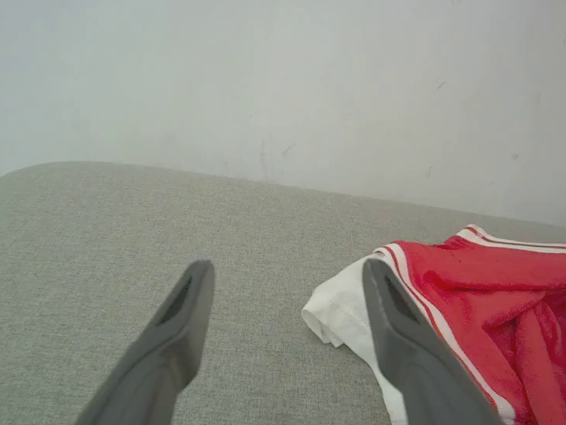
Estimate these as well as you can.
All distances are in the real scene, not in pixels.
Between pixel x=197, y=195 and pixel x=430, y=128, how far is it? 0.363 meters
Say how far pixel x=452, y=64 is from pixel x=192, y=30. 0.353 meters
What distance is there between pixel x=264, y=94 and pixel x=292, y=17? 0.108 meters
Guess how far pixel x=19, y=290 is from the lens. 0.261 meters
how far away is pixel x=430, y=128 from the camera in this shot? 0.565 meters
